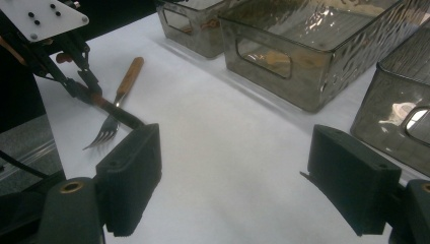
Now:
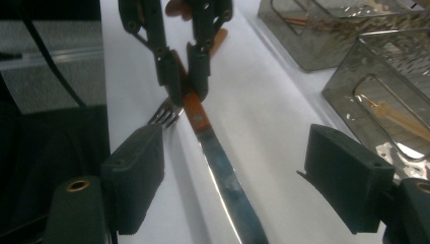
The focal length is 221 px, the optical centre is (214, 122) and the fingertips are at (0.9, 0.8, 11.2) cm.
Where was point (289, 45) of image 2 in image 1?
[193, 45]
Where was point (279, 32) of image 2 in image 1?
[183, 40]
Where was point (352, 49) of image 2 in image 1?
[221, 26]
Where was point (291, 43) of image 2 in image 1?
[193, 43]
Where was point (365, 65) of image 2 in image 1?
[232, 33]
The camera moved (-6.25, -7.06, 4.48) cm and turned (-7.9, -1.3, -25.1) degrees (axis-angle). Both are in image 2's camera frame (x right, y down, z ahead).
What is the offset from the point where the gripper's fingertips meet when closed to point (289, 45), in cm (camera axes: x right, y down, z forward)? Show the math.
Match in image 1: (193, 45)
Lens distortion: small
Corrected for the turn = (193, 45) rotated by (7.9, 1.3, 25.1) degrees = (240, 9)
Parallax in x = 240 - 289 = -49 px
Pixels from centre = 240 - 214 = 26 px
Depth = (focal length * move right - pixels from centre * move ahead) / parallax = (221 * (-6.25) - 26 * 4.48) / (-49) = (-1381.25 - 116.48) / (-49) = -1497.73 / (-49) = 30.6 cm
Right of the camera ≈ 10.5 cm
Down from the camera ≈ -10.8 cm
Offset = (right, down, depth) - fingertips = (10.5, -10.8, 30.6) - (0.9, 0.8, 11.2) = (9.6, -11.6, 19.4) cm
Between the fingers? no
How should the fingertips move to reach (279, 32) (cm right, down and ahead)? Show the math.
Match in image 1: (183, 40)
Lens distortion: small
Corrected for the turn = (183, 40) rotated by (7.9, 1.3, 25.1) degrees = (233, -1)
Parallax in x = 233 - 279 = -46 px
Pixels from centre = 233 - 214 = 19 px
Depth = (focal length * move right - pixels from centre * move ahead) / parallax = (221 * (-6.25) - 19 * 4.48) / (-46) = (-1381.25 - 85.12) / (-46) = -1466.37 / (-46) = 31.9 cm
Right of the camera ≈ 9.5 cm
Down from the camera ≈ -13.3 cm
Offset = (right, down, depth) - fingertips = (9.5, -13.3, 31.9) - (0.9, 0.8, 11.2) = (8.6, -14.1, 20.7) cm
Between the fingers? no
